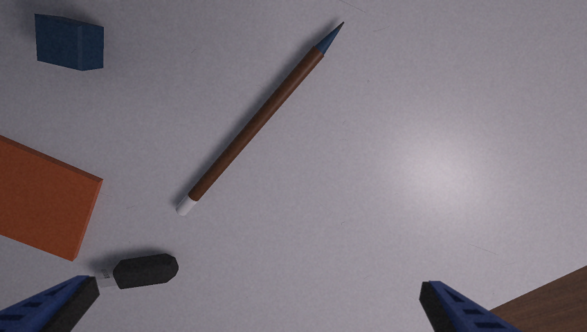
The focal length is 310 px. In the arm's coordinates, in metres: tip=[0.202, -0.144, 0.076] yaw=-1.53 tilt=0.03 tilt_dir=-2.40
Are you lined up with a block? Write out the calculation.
Block: at (69, 42)
Spot straight below the gripper: (275, 161)
Offset right in the image ≈ -0.091 m
Offset up in the image ≈ 0.066 m
Image right, in the arm's axes = (cos(yaw), sin(yaw)) = (cos(-1.53), sin(-1.53)) = (0.041, -0.999)
Image up, in the arm's axes = (-sin(yaw), cos(yaw)) = (0.999, 0.041)
Move = offset right * image right + offset up * image up = -0.091 * (0.041, -0.999) + 0.066 * (0.999, 0.041) = (0.062, 0.094) m
Target = tip + move = (0.202, -0.144) + (0.062, 0.094) = (0.264, -0.050) m
Distance to move = sqrt(0.062^2 + 0.094^2) = 0.113 m
Lined up (within 0.02 m)? 0.113 >= 0.02, so no
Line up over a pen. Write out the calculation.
Pen: at (257, 121)
Spot straight below the gripper: (275, 161)
Offset right in the image ≈ -0.008 m
Offset up in the image ≈ 0.026 m
Image right, in the arm's axes = (cos(yaw), sin(yaw)) = (cos(-1.53), sin(-1.53)) = (0.041, -0.999)
Image up, in the arm's axes = (-sin(yaw), cos(yaw)) = (0.999, 0.041)
Move = offset right * image right + offset up * image up = -0.008 * (0.041, -0.999) + 0.026 * (0.999, 0.041) = (0.026, 0.009) m
Target = tip + move = (0.202, -0.144) + (0.026, 0.009) = (0.228, -0.135) m
Distance to move = sqrt(0.026^2 + 0.009^2) = 0.028 m
Lined up to begin with (within 0.02 m)? 0.028 >= 0.02, so no
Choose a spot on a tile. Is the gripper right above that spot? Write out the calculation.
Tile: at (44, 200)
Spot straight below the gripper: (275, 161)
Offset right in the image ≈ -0.139 m
Offset up in the image ≈ -0.024 m
Image right, in the arm's axes = (cos(yaw), sin(yaw)) = (cos(-1.53), sin(-1.53)) = (0.041, -0.999)
Image up, in the arm's axes = (-sin(yaw), cos(yaw)) = (0.999, 0.041)
Move = offset right * image right + offset up * image up = -0.139 * (0.041, -0.999) + (-0.024) * (0.999, 0.041) = (-0.030, 0.138) m
Target = tip + move = (0.202, -0.144) + (-0.030, 0.138) = (0.172, -0.006) m
Distance to move = sqrt((-0.030)^2 + 0.138^2) = 0.141 m
Lined up (within 0.02 m)? 0.141 >= 0.02, so no
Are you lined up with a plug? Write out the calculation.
Plug: at (138, 272)
Spot straight below the gripper: (275, 161)
Offset right in the image ≈ -0.087 m
Offset up in the image ≈ -0.071 m
Image right, in the arm's axes = (cos(yaw), sin(yaw)) = (cos(-1.53), sin(-1.53)) = (0.041, -0.999)
Image up, in the arm's axes = (-sin(yaw), cos(yaw)) = (0.999, 0.041)
Move = offset right * image right + offset up * image up = -0.087 * (0.041, -0.999) + (-0.071) * (0.999, 0.041) = (-0.074, 0.084) m
Target = tip + move = (0.202, -0.144) + (-0.074, 0.084) = (0.128, -0.060) m
Distance to move = sqrt((-0.074)^2 + 0.084^2) = 0.112 m
Lined up (within 0.02 m)? 0.112 >= 0.02, so no
